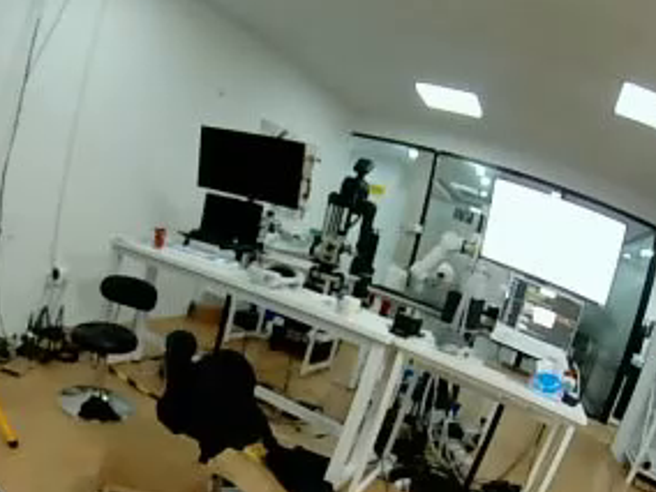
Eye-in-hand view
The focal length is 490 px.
Of the surface at column 213, row 202 and the surface at column 299, row 98, the shallower in depth is the surface at column 213, row 202.
Out of the surface at column 162, row 179 and the surface at column 91, row 426, closest to the camera is the surface at column 91, row 426.
The straight-line distance between the surface at column 91, row 426 and the surface at column 213, row 202 is one hundred thirty-six centimetres.
